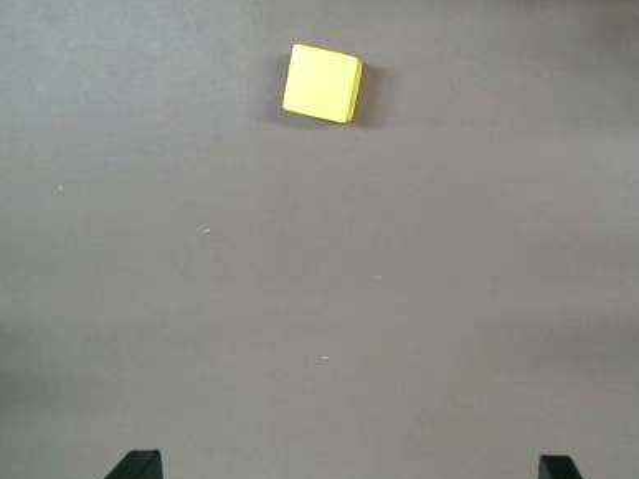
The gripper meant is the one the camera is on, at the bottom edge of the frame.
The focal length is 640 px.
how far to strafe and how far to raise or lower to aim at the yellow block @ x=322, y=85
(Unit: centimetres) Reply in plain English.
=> To line the gripper up with the yellow block @ x=322, y=85, it should move 4.3 centimetres left and 13.7 centimetres up.
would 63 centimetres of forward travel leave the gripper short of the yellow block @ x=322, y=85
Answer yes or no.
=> No
